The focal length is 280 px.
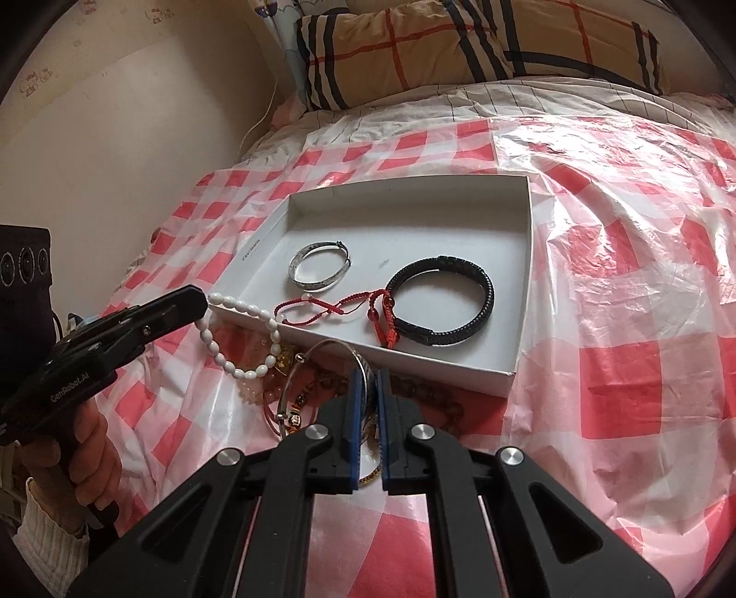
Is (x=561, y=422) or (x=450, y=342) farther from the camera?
(x=450, y=342)

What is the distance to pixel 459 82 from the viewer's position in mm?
562

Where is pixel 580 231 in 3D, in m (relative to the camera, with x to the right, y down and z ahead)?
(0.172, -0.063, 0.176)

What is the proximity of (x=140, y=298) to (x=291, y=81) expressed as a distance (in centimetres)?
91.4

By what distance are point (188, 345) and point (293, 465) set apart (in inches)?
11.21

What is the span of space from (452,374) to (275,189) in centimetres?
49.2

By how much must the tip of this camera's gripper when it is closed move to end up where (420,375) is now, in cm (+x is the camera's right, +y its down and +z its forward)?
(2.9, 0.3, 3.4)

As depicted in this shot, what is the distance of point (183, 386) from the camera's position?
243 mm

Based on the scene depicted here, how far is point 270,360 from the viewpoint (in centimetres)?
20.7

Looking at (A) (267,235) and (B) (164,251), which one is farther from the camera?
(B) (164,251)

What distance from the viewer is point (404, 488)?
0.07m

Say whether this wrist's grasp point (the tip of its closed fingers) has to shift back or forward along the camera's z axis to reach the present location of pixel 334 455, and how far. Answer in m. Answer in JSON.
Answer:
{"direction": "back", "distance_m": 0.056}

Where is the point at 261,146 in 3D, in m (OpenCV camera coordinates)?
(-0.359, -0.537, 0.775)

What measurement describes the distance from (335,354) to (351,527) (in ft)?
0.38

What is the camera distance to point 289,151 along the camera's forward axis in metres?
0.68

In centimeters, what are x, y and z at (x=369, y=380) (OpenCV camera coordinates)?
(0.0, 3.1, 12.0)

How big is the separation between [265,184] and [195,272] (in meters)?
0.30

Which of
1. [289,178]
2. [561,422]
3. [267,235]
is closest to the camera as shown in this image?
[561,422]

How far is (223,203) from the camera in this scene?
1.892 feet

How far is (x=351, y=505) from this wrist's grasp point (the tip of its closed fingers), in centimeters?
7.5

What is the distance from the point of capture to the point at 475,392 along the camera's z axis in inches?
6.07

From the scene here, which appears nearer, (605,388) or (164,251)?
(605,388)

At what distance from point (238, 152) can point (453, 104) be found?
77.3 cm

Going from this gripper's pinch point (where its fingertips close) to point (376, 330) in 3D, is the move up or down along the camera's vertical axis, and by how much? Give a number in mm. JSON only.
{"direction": "up", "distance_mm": 21}

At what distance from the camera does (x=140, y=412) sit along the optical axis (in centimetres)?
22.3

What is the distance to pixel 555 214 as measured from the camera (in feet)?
0.65

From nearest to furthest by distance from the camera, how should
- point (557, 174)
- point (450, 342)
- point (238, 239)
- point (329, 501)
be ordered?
point (329, 501) → point (450, 342) → point (557, 174) → point (238, 239)
